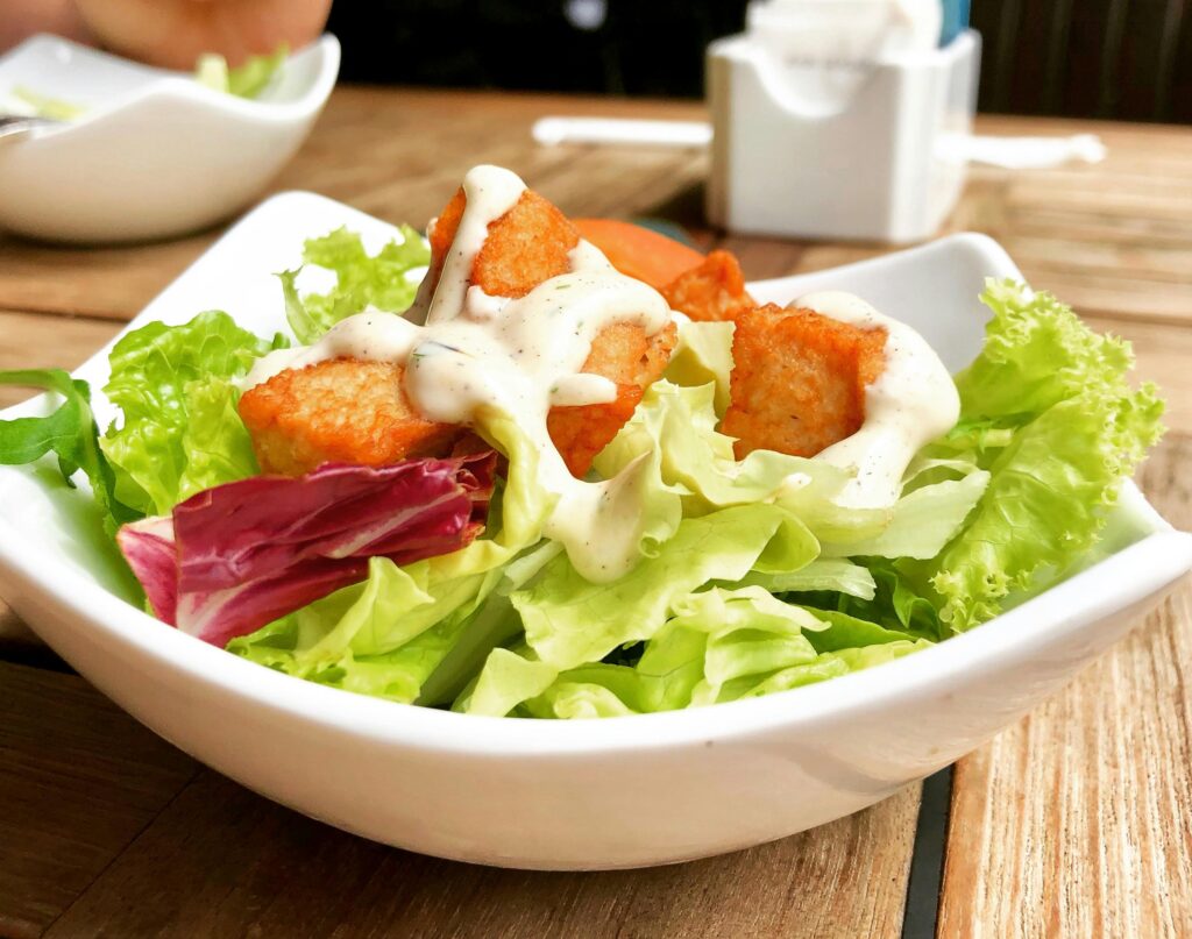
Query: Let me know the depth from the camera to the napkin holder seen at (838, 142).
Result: ~68.5 cm
